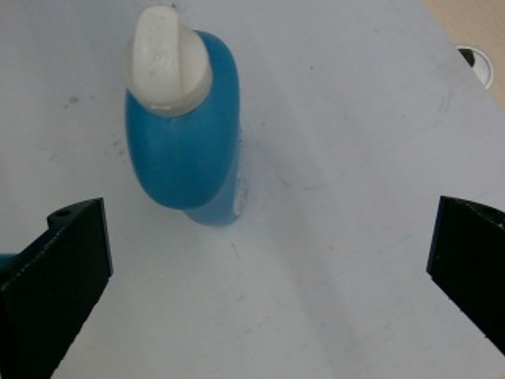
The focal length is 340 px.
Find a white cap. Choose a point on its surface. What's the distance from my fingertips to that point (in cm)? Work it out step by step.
Where the fingertips would meet: pixel (258, 209), depth ~ 11.2 cm
White cap: pixel (168, 67), depth ~ 11.6 cm
Forward = object depth - fingertip depth = 11.6 - 11.2 = 0.4 cm
Right of the fingertips ~ -3.0 cm
Down from the fingertips ~ -4.8 cm
Straight-line distance = sqrt(forward**2 + right**2 + down**2) = sqrt(0.4**2 + (-3.0)**2 + (-4.8)**2) = 5.7 cm
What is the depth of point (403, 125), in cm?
30.6
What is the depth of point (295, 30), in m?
0.327
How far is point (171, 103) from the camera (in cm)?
12.6
